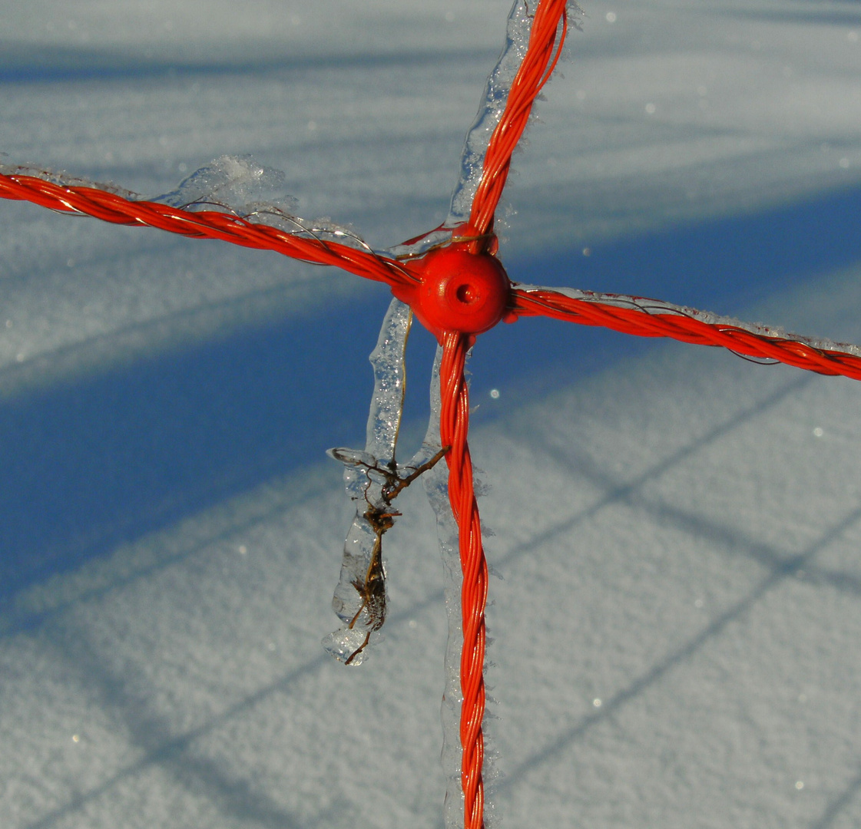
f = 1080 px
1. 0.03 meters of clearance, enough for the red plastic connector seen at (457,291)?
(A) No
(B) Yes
B
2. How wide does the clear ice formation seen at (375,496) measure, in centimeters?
0.6 centimeters
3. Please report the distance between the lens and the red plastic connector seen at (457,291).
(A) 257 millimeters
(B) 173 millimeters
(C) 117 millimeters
C
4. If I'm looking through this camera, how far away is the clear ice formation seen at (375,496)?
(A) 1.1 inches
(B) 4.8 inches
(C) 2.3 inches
B
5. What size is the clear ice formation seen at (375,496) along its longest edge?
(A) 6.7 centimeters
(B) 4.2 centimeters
B
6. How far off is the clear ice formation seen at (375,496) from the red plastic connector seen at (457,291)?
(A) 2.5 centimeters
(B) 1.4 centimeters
A
